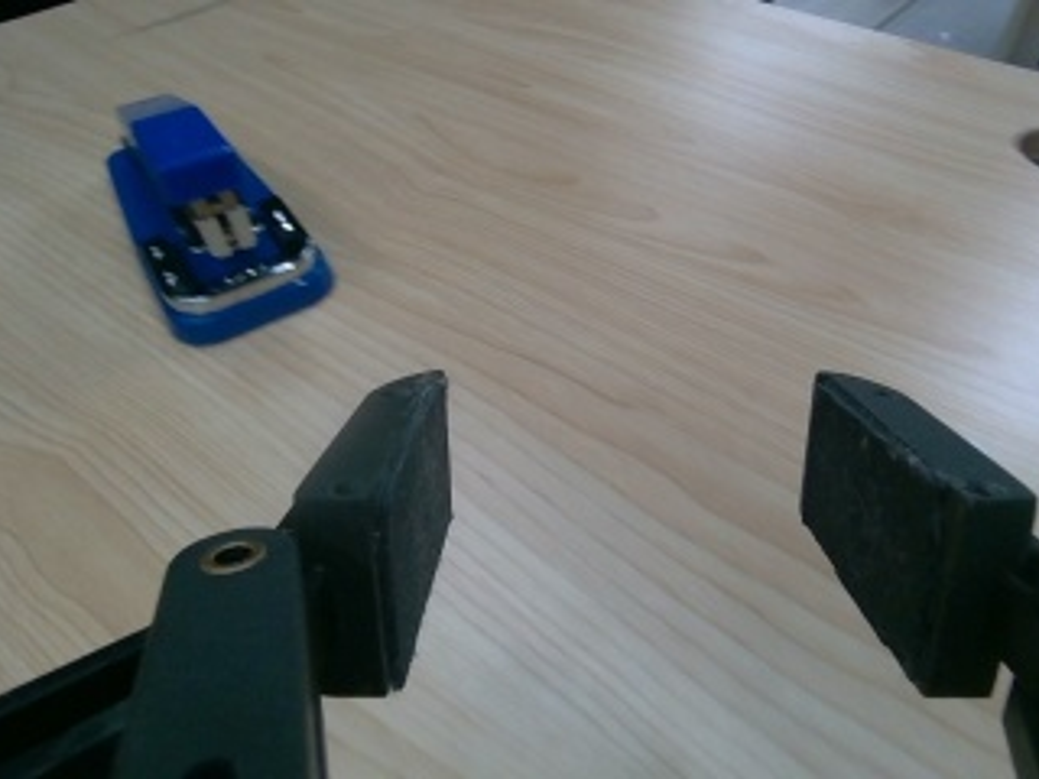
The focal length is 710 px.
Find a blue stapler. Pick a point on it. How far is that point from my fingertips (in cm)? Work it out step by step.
Where the fingertips would meet: pixel (628, 430), depth: about 11.2 cm
Blue stapler: pixel (232, 261), depth: about 24.8 cm
Ahead = object depth - fingertip depth = 24.8 - 11.2 = 13.6 cm
Right of the fingertips: about -12.9 cm
Down from the fingertips: about -5.2 cm
Total distance = sqrt(ahead^2 + right^2 + down^2) = sqrt(13.6^2 + (-12.9)^2 + (-5.2)^2) = 19.5 cm
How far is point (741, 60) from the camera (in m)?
0.394
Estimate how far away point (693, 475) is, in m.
0.206
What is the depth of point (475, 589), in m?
0.183
